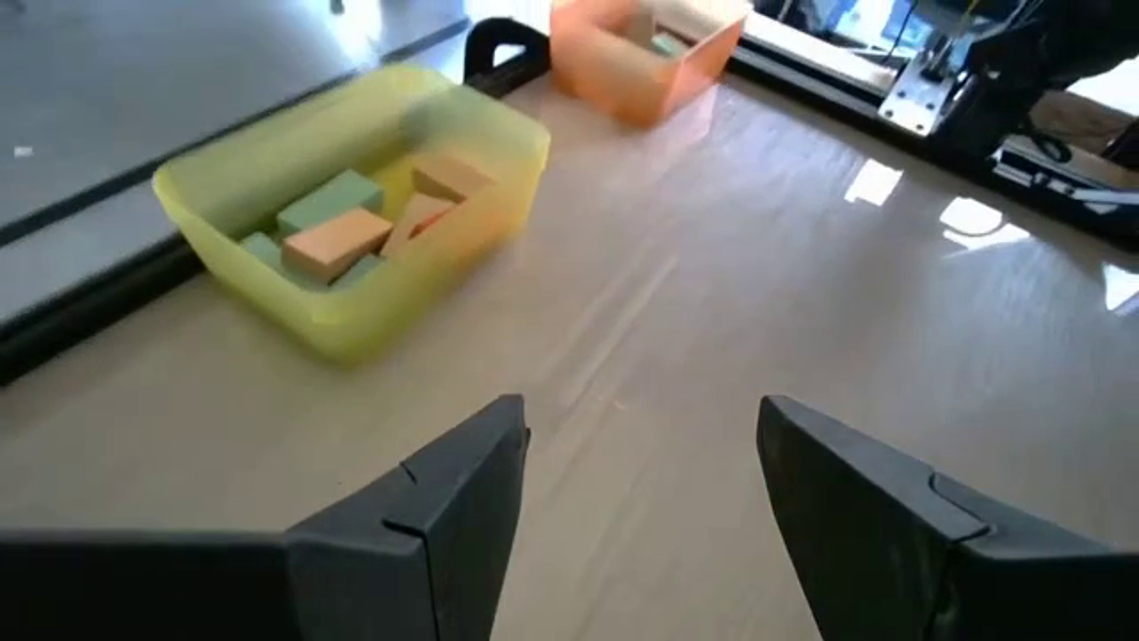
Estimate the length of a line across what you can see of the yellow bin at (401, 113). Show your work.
Physical size: about 13.6 cm
Edge pixels: (295, 105), (451, 286)
Apparent size = sqrt((451 - 295)^2 + (286 - 105)^2) = 239 px
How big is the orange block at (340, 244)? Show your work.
Physical size: about 6.3 cm
Edge pixels: (292, 266), (390, 223)
Apparent size = sqrt((390 - 292)^2 + (266 - 223)^2) = 107 px
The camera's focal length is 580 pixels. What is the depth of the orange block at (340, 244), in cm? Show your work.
Distance from the camera = focal length * physical size / apparent size = 580 * 6.3 / 107 = 34.1 cm
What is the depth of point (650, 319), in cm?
36.2
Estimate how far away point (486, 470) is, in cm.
8.0
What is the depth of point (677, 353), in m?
0.349
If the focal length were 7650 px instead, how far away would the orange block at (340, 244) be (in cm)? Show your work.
Distance from the camera = focal length * physical size / apparent size = 7650 * 6.3 / 107 = 450.4 cm
